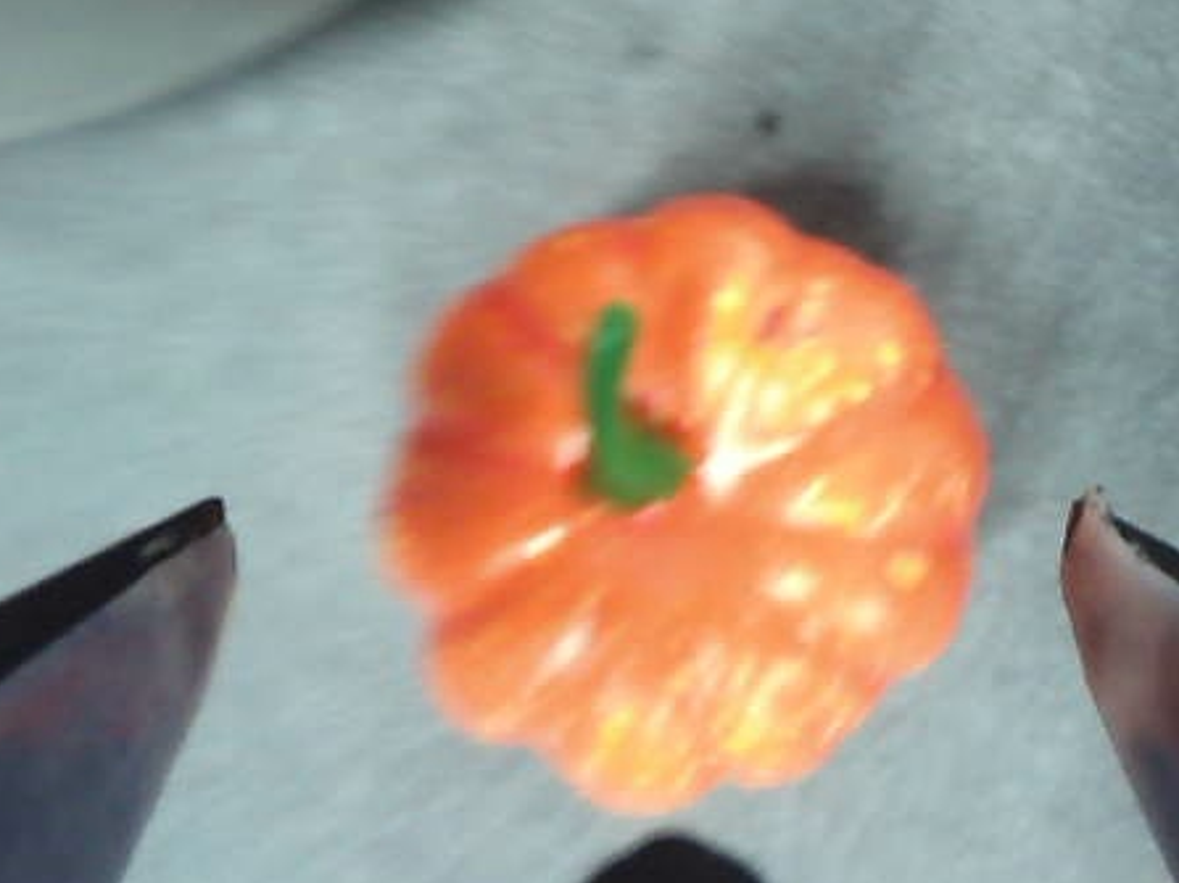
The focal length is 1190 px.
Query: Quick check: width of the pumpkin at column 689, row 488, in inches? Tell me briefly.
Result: About 2.9 inches.
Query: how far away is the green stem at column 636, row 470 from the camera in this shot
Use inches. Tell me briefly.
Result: It's 5.7 inches away.
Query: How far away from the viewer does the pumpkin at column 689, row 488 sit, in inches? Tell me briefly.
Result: Roughly 5.8 inches.
